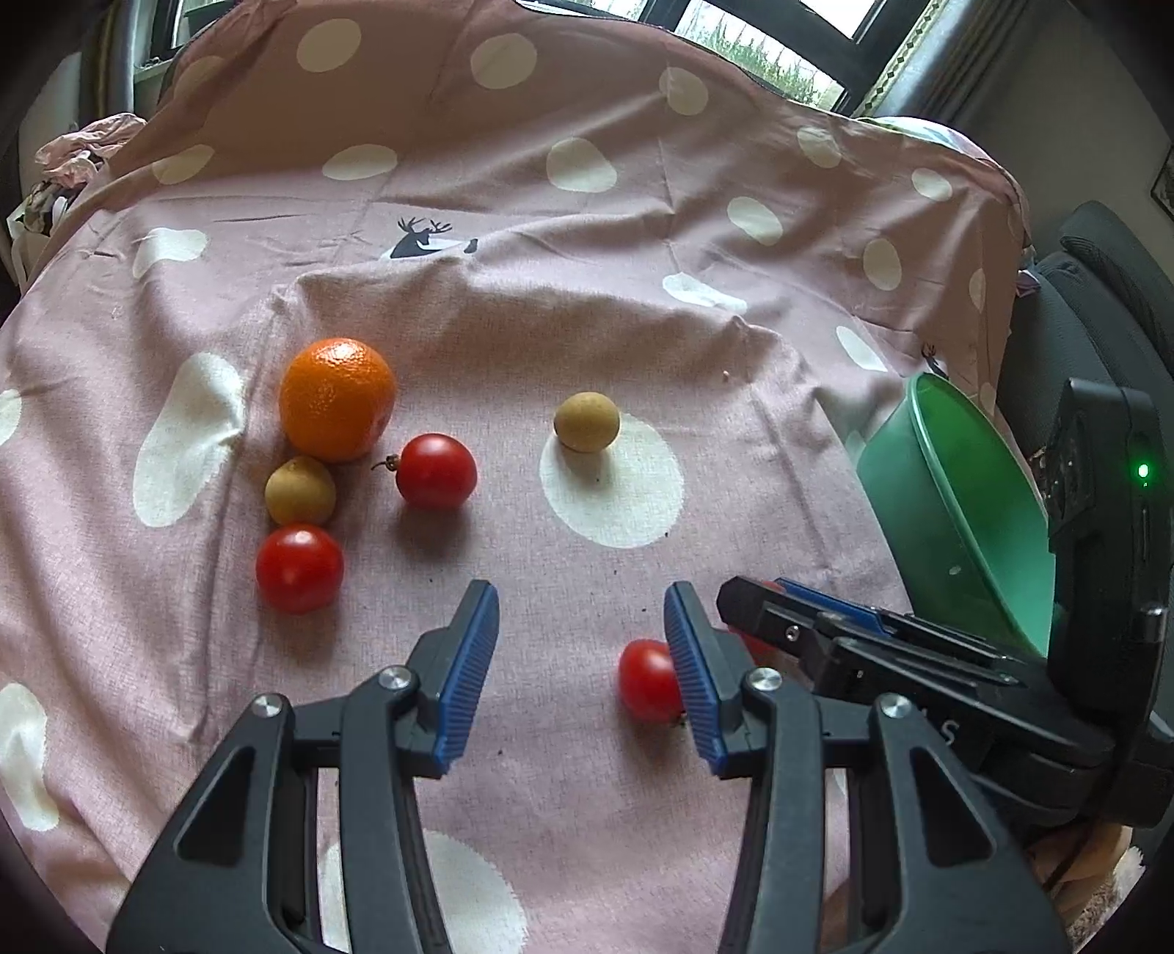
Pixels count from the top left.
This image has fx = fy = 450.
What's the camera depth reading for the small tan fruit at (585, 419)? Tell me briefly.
Roughly 0.187 meters.
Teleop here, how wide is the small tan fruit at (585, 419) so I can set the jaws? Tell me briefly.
Just about 0.028 meters.
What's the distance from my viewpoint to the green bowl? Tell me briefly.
The depth is 0.146 meters.
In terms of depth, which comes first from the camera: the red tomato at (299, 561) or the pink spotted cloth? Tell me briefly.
The red tomato is closer to the camera.
